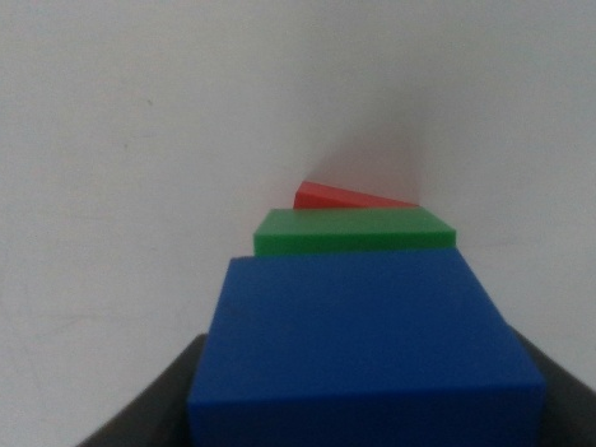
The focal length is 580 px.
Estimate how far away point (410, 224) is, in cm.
21.1
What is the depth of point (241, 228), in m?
0.236
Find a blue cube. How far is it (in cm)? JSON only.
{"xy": [362, 344], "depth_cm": 11.8}
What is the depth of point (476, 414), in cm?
10.5
